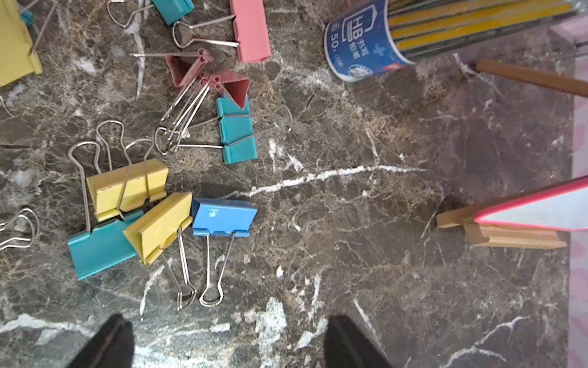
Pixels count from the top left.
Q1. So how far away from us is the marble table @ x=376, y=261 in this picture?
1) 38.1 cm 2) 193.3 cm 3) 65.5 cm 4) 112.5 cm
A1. 1

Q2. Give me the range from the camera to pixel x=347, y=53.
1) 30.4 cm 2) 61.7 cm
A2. 1

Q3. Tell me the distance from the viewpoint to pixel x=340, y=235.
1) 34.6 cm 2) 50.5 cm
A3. 1

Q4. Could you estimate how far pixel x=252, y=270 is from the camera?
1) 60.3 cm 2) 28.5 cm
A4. 2

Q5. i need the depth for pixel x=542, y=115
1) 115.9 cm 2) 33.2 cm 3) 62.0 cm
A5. 3

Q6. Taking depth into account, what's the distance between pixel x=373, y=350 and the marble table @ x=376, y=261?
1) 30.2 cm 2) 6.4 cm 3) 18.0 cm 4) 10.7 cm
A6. 1

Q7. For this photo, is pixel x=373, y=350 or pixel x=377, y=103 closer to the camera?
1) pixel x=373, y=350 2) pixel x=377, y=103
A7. 1

